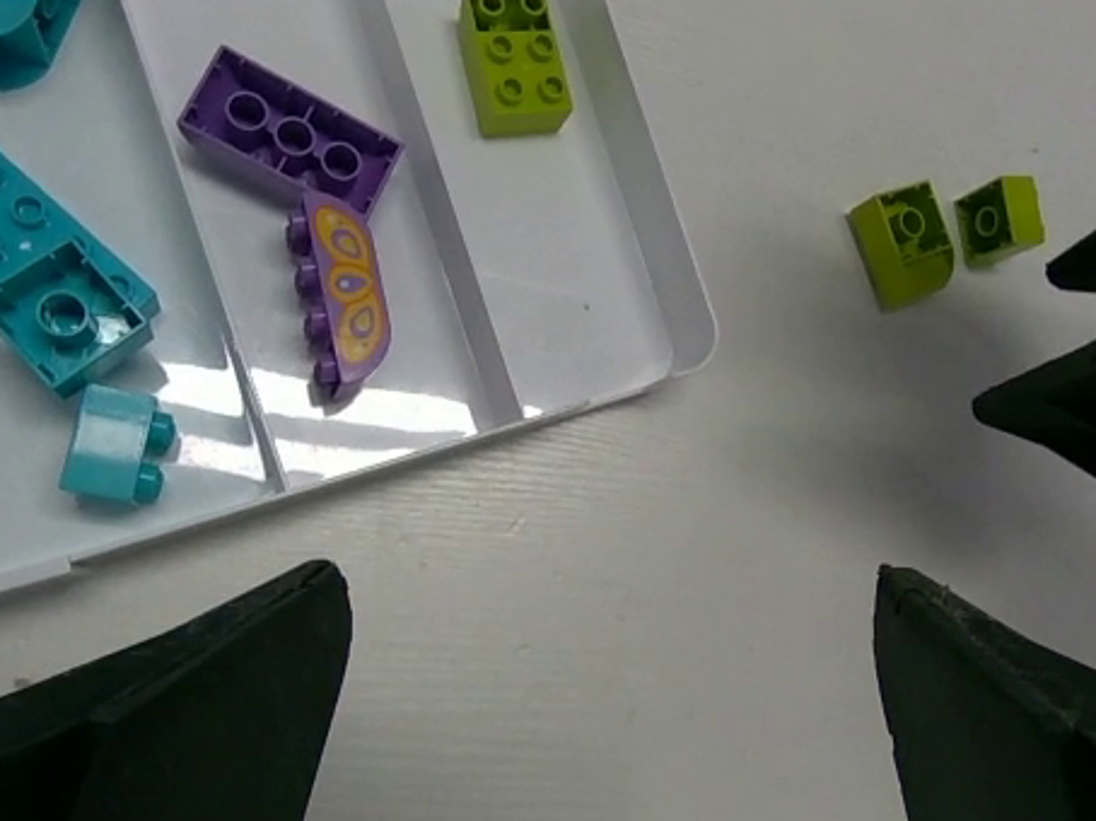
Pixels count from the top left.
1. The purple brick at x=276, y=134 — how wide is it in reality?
3.6 centimeters.
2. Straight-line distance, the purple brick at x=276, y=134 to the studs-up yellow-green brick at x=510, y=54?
9.0 centimeters.
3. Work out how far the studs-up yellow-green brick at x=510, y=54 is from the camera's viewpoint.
34.3 centimeters.
